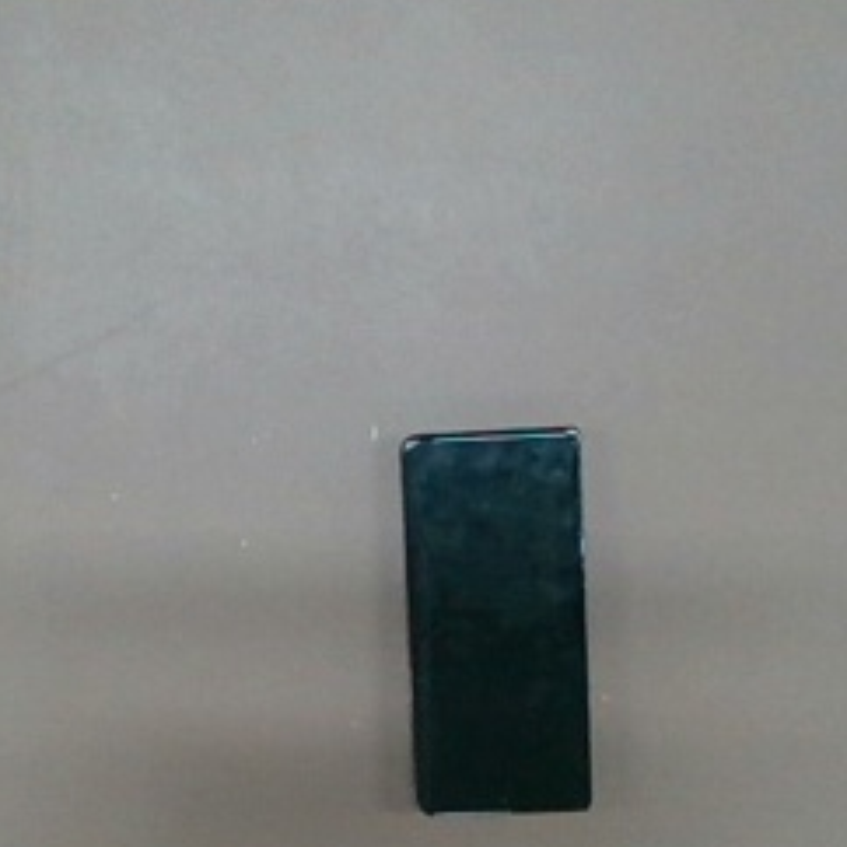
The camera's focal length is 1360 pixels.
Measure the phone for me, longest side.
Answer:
around 15.4 cm
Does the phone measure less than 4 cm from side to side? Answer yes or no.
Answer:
no
